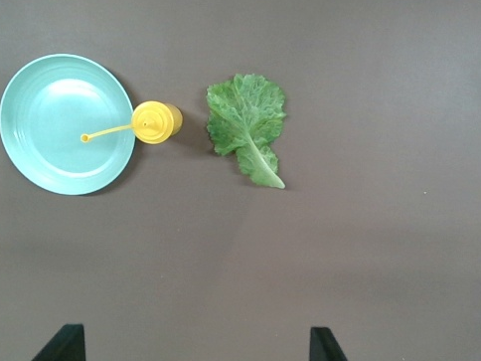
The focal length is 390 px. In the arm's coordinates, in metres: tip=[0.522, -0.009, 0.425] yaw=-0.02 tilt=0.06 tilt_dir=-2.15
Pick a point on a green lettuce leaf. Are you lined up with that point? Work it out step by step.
Green lettuce leaf: pixel (246, 116)
Going straight down, the gripper lands at: (225, 188)
Gap right in the image ~ 0.033 m
Gap up in the image ~ 0.105 m
Image right, in the arm's axes = (cos(yaw), sin(yaw)) = (cos(-0.02), sin(-0.02)) = (1.000, -0.020)
Image up, in the arm's axes = (-sin(yaw), cos(yaw)) = (0.020, 1.000)
Move = gap right * image right + gap up * image up = 0.033 * (1.000, -0.020) + 0.105 * (0.020, 1.000) = (0.035, 0.104) m
Goal = tip + move = (0.522, -0.009) + (0.035, 0.104) = (0.557, 0.095) m
Length of the move = sqrt(0.035**2 + 0.104**2) = 0.110 m
Lined up (within 0.02 m)? 0.110 >= 0.02, so no
